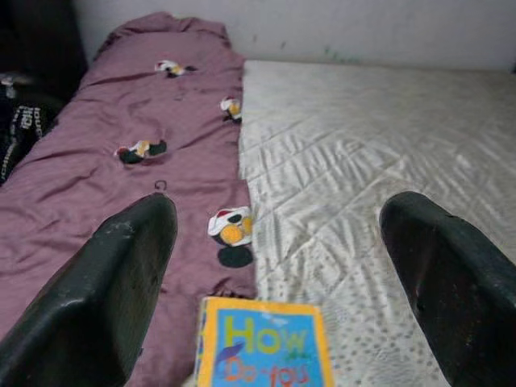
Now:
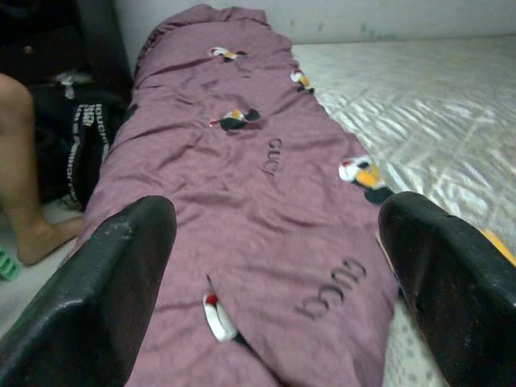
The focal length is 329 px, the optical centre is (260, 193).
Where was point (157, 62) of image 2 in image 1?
[99, 71]
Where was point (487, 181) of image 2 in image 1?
[354, 245]
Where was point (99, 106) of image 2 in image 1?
[37, 109]
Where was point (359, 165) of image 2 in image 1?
[229, 218]
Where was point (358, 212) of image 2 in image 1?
[200, 273]
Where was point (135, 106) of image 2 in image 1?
[57, 121]
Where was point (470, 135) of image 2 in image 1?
[368, 189]
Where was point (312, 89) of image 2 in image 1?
[239, 119]
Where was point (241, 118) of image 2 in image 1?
[144, 151]
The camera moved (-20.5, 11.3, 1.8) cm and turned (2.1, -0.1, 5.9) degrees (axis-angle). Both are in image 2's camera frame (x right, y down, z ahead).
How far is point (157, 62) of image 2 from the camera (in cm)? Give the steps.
Same point in image 1: (99, 71)
Lens distortion: small
Without the rotation = (99, 71) rotated by (-2.1, 0.1, -5.9) degrees = (91, 101)
Shift in x = 91 - 157 = -66 px
Pixels from centre = 91 - 260 = -169 px
Depth = (focal length · move right - pixels from centre · move ahead) / shift = (329 · (-20.5) - (-169) · 1.8) / (-66) = (-6744.5 - (-304.2)) / (-66) = -6440.3 / (-66) = 97.6 cm
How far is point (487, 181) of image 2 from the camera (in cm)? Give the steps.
Same point in image 1: (354, 245)
Lens distortion: small
Without the rotation = (354, 245) rotated by (-2.1, 0.1, -5.9) degrees = (361, 247)
Shift in x = 361 - 487 = -126 px
Pixels from centre = 361 - 260 = 101 px
Depth = (focal length · move right - pixels from centre · move ahead) / shift = (329 · (-20.5) - 101 · 1.8) / (-126) = (-6744.5 - 181.8) / (-126) = -6926.3 / (-126) = 55.0 cm
